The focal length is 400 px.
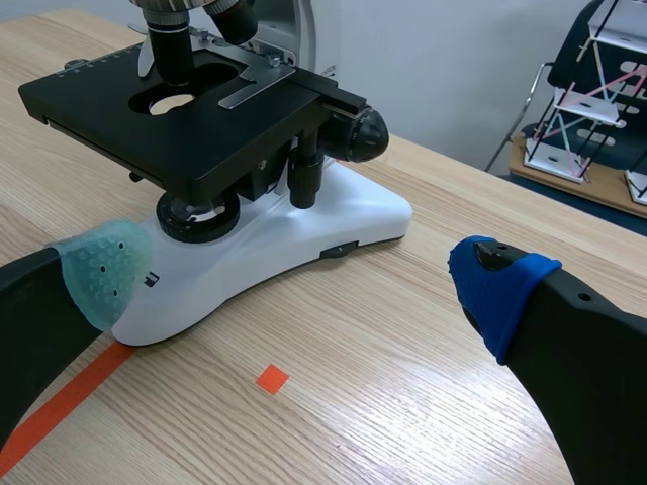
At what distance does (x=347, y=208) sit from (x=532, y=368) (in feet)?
0.999

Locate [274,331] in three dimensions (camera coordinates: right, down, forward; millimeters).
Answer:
(-49, 81, 348)

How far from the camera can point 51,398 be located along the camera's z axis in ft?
0.948

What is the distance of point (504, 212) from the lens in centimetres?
50.0

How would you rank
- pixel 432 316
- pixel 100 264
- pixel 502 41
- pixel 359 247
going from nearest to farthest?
pixel 100 264 < pixel 432 316 < pixel 359 247 < pixel 502 41

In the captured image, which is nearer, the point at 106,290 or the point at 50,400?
the point at 106,290

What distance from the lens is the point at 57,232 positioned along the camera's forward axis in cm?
39.3

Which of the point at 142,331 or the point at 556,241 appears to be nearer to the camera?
the point at 142,331

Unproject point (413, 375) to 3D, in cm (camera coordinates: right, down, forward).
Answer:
(7.2, 11.5, 33.6)

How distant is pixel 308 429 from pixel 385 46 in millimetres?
1299

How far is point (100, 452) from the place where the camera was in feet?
0.884

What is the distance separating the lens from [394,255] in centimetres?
42.8

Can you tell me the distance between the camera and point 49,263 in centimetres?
8.4

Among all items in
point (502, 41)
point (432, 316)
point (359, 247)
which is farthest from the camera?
point (502, 41)

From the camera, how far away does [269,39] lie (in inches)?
11.41

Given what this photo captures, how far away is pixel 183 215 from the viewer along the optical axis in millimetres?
308

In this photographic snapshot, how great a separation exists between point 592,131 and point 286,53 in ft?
3.842

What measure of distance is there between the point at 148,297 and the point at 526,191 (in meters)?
0.482

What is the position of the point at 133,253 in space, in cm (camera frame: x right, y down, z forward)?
(-5.3, 0.3, 10.6)

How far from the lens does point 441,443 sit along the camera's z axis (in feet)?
0.988

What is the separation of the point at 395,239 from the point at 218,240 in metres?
0.205

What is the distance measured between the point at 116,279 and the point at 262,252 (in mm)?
237

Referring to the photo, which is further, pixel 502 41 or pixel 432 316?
pixel 502 41
